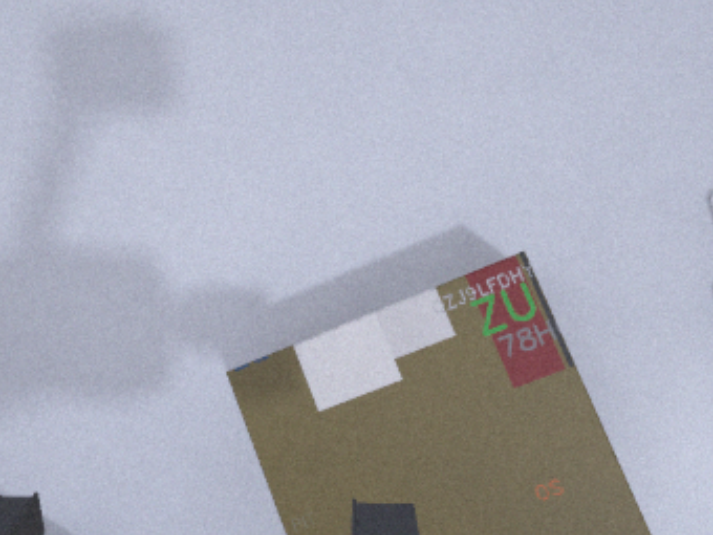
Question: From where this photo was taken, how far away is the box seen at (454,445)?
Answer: ~21.0 cm

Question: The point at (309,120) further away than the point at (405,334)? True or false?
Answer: True

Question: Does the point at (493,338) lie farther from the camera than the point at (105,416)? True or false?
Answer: False

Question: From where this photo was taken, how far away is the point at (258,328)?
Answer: ~26.5 cm

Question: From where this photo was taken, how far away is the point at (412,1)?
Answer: ~26.5 cm

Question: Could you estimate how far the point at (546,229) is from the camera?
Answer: ~25.2 cm

